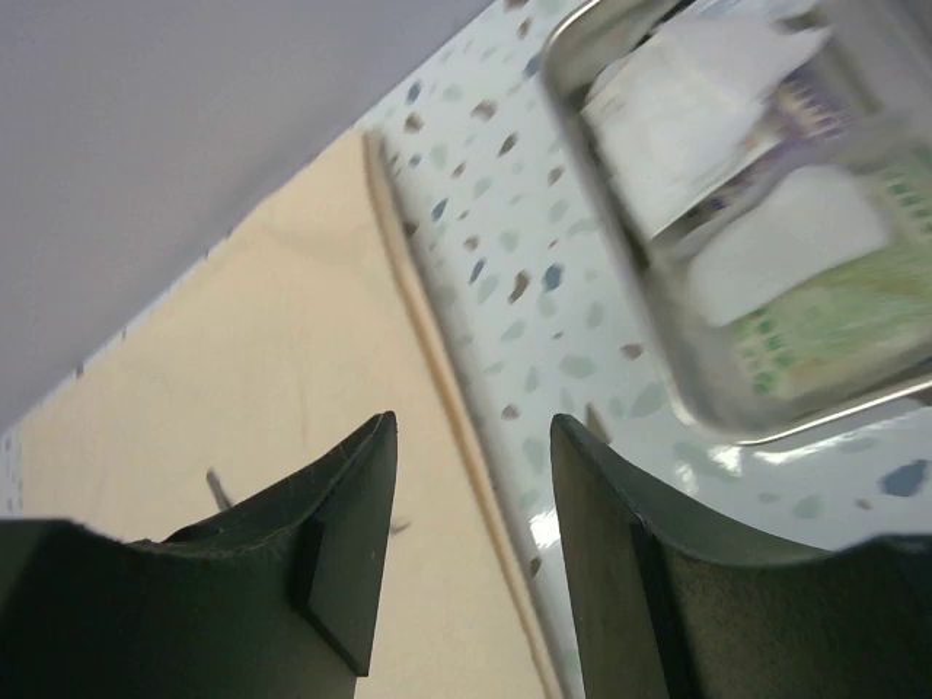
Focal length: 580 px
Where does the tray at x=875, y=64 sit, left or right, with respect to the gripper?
Right.

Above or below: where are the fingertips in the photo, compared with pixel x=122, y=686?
Above.

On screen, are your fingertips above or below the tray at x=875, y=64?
Below.

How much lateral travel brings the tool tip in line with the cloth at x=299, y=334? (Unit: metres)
0.135 meters left.

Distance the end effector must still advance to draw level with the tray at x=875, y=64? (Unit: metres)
0.185 meters.

